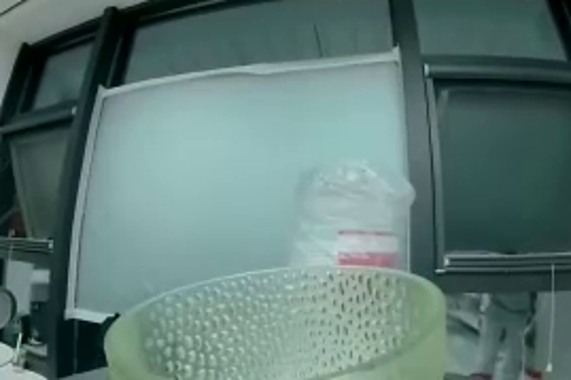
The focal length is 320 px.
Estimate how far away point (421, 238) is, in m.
1.11
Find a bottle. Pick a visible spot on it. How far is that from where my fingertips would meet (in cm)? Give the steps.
Where the fingertips would meet: at (268, 372), depth ≈ 10.7 cm
Bottle: at (351, 213), depth ≈ 63.4 cm
Forward = object depth − fingertip depth = 63.4 − 10.7 = 52.7 cm
Right of the fingertips ≈ 13.3 cm
Down from the fingertips ≈ -6.8 cm
Distance = √(forward² + right² + down²) = √(52.7² + 13.3² + (-6.8)²) = 54.8 cm
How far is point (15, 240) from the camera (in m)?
1.59
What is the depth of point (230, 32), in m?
1.63
